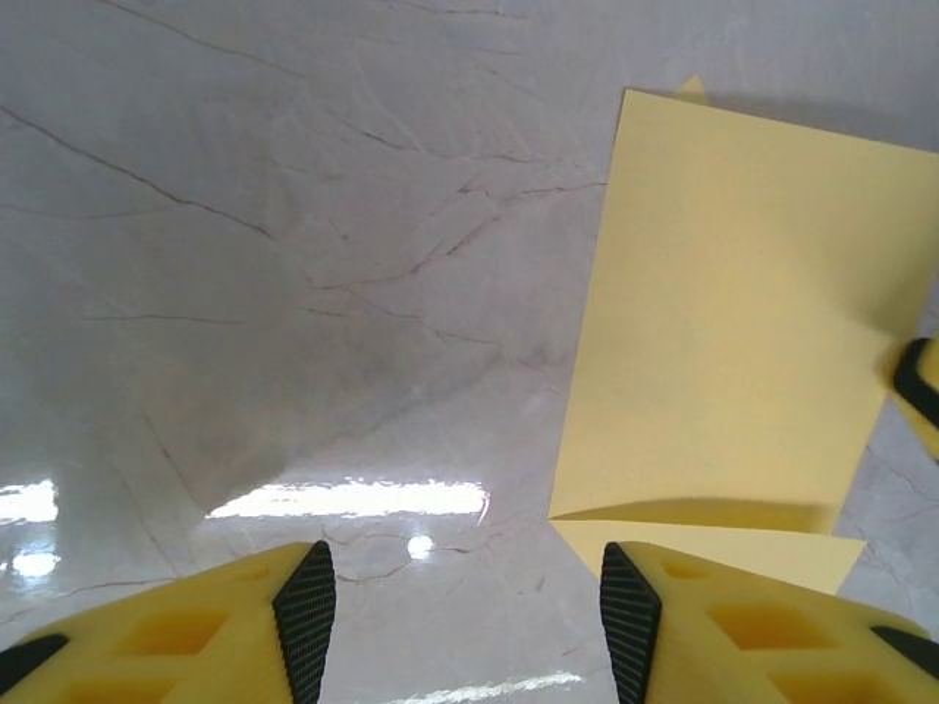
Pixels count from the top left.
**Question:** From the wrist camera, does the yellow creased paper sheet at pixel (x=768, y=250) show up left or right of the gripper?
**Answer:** right

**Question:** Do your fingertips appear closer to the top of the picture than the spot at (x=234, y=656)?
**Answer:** yes

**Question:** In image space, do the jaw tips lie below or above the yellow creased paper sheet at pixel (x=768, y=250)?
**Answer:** below

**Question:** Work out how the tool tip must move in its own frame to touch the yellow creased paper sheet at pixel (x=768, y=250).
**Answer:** 83 mm to the right, 30 mm up and 84 mm forward

